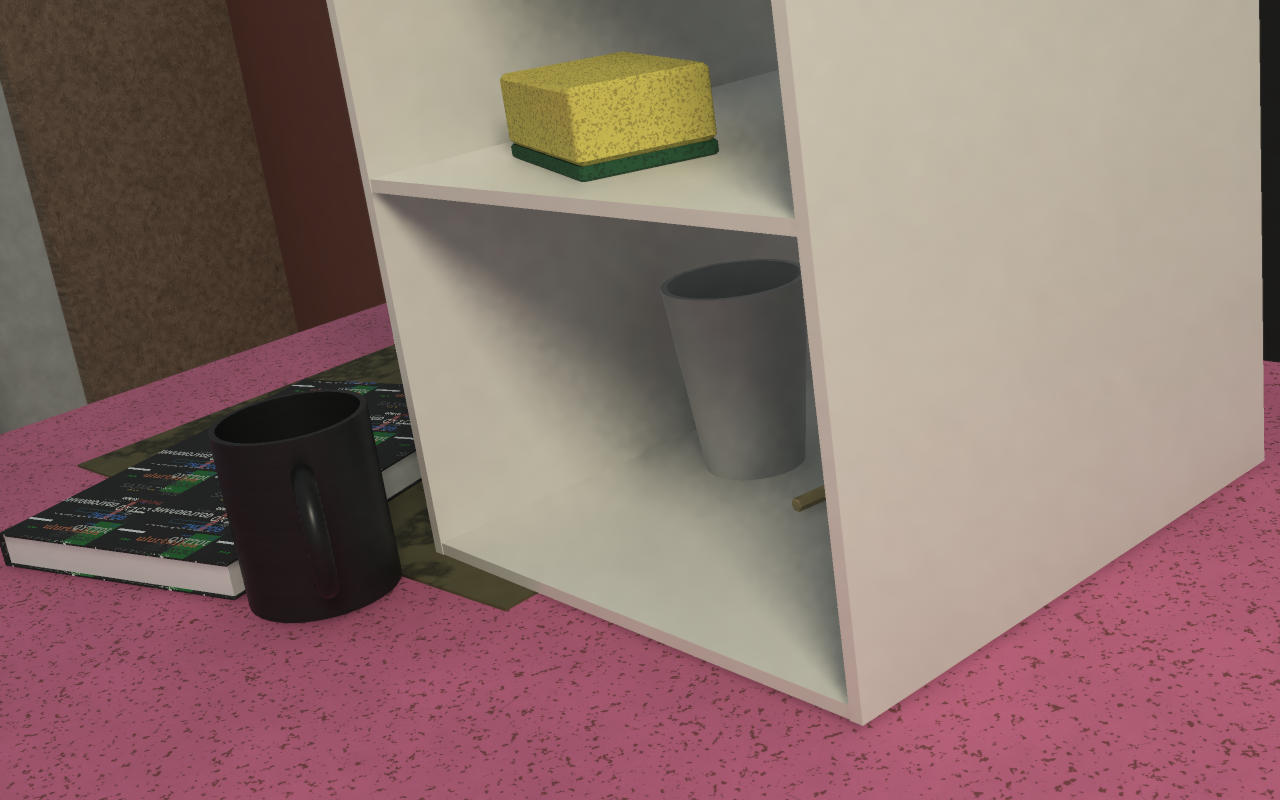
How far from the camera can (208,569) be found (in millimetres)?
722

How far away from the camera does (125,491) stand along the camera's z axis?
0.83 metres

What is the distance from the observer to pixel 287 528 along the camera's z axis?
67.0cm

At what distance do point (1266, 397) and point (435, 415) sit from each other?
41.5cm

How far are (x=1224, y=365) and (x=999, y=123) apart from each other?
0.20 m

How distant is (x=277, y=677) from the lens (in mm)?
641

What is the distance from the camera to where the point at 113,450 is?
3.165ft

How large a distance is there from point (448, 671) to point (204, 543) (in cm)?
17.9

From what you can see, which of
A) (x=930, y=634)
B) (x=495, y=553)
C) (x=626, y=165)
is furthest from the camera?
(x=495, y=553)

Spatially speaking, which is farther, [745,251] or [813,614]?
[745,251]

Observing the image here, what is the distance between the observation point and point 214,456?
67.8 centimetres

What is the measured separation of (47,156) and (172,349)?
386 millimetres

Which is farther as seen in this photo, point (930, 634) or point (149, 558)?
point (149, 558)

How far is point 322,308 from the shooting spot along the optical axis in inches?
108.19

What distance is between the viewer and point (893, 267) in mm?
513

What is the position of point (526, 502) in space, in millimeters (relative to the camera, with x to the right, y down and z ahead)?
(-56, 50, 762)

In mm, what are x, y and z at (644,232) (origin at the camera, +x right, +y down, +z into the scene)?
(2, -85, 785)
